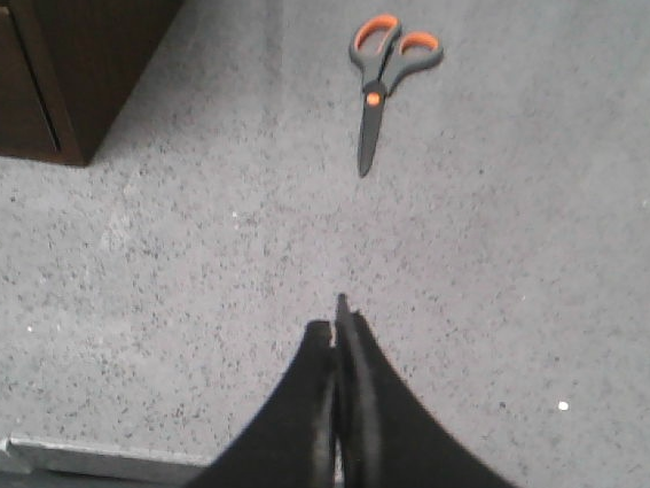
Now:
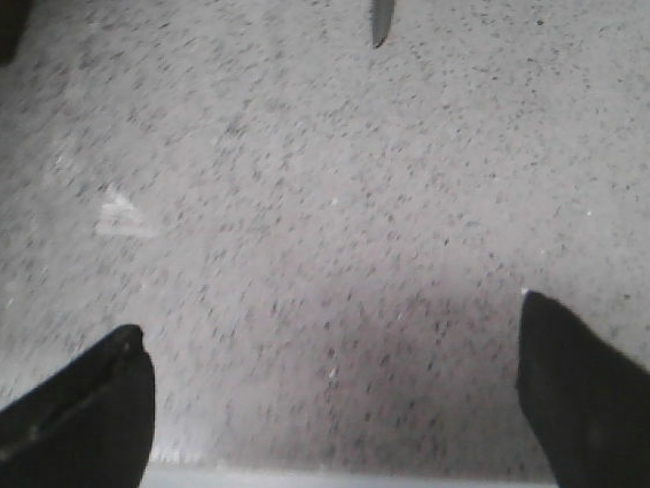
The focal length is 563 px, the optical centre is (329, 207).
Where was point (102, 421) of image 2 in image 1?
on the gripper
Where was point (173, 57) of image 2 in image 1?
[210, 172]
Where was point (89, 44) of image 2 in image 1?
[148, 160]
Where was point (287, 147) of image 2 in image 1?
[291, 235]
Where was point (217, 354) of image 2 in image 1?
[224, 380]
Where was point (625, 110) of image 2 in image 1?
[545, 231]
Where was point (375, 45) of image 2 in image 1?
[360, 176]
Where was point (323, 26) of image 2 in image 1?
[322, 162]
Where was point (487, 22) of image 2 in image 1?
[442, 168]
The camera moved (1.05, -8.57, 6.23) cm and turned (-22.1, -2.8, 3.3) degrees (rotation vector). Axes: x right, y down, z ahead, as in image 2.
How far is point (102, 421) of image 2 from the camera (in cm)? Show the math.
Same point in image 1: it moves with the camera, so can't triangulate
Depth by eye ≈ 9.4 cm
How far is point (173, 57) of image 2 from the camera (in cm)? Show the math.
Same point in image 1: (210, 172)
Lens distortion: small
With the camera's turn undone = (210, 172) rotated by (22.1, 2.8, -3.3) degrees = (219, -55)
Shift in y = -55 - 57 = -112 px
Pixels from centre = -55 - 207 = -262 px
Depth = (focal length × move down - pixels from centre × move ahead) / shift = (563 × (-8.57) - (-262) × 6.23) / (-112) = (-4824.91 - (-1632.26)) / (-112) = -3192.65 / (-112) = 28.5 cm
